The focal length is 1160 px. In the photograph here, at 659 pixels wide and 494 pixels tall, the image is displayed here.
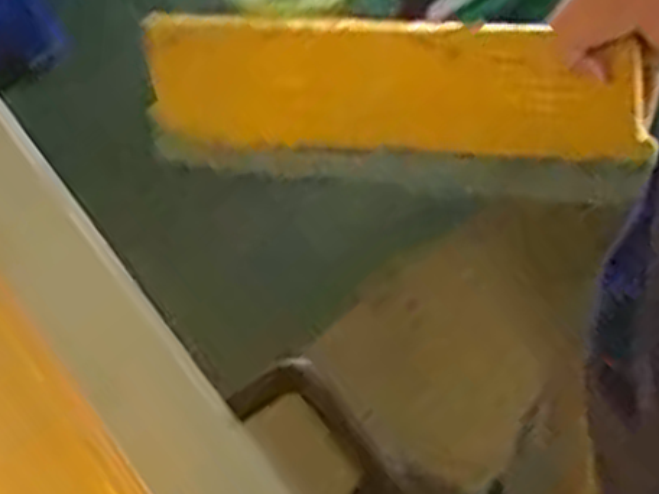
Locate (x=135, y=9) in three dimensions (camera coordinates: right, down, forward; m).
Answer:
(-0.342, -0.418, 1.998)

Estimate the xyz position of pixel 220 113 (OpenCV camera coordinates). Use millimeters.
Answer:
(-89, -109, 934)

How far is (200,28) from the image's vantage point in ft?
3.023

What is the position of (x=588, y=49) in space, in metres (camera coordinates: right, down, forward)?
(0.171, -0.130, 0.764)

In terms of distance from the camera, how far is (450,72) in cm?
80.9

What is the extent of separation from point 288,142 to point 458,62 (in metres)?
0.181

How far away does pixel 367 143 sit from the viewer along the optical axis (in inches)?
35.09

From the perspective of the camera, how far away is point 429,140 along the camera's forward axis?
0.861m

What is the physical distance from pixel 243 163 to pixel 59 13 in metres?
1.109

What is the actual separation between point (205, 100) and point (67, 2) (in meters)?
1.119

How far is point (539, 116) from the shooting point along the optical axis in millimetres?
810

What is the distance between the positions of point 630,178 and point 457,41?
0.503 ft

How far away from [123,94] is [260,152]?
1.124 meters

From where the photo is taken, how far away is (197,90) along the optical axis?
0.932 m

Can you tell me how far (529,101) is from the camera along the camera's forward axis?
0.803 meters

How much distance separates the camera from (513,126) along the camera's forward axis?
82.3 cm

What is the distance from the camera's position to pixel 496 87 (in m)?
0.803
